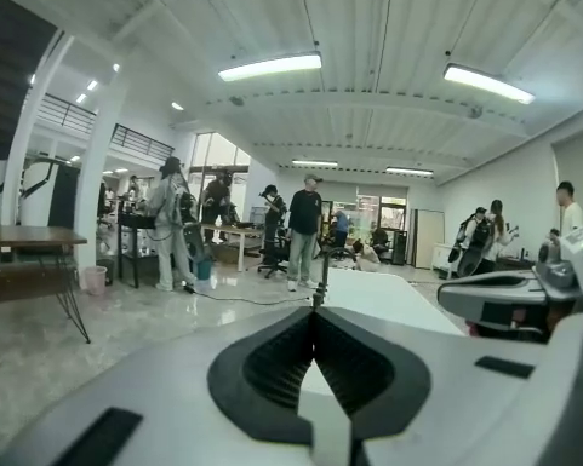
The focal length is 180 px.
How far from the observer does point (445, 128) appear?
7.543ft

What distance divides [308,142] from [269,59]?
2.741m

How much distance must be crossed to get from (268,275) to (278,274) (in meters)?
0.322

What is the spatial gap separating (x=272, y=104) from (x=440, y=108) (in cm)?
251.5

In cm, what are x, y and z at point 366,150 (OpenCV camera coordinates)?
(177.0, -196.2, 387.7)

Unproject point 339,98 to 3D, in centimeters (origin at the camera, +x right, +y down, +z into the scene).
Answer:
(65.5, -191.2, 215.4)

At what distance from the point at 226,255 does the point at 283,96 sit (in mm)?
3225

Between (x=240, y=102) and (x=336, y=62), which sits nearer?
(x=336, y=62)

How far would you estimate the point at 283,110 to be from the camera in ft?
9.461

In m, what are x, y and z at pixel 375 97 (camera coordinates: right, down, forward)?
(1.135, -1.894, 2.001)

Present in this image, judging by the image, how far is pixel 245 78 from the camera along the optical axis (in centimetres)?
208.7

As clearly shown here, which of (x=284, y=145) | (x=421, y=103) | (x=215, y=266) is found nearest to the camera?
(x=421, y=103)

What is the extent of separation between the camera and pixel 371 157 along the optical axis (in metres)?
3.939

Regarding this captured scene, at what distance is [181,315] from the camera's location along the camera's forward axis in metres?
1.645

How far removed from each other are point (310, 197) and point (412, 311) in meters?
2.051

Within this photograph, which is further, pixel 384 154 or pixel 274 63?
pixel 384 154

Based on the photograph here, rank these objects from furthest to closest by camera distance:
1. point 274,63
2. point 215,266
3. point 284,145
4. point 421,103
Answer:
1. point 284,145
2. point 215,266
3. point 421,103
4. point 274,63

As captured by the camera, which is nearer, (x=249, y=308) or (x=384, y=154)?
(x=249, y=308)

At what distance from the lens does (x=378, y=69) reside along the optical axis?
5.109ft

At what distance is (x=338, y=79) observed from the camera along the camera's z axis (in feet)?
6.242

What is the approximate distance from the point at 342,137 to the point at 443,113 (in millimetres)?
2126

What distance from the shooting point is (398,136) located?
3.028 metres

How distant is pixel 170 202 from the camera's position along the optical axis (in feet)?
6.460
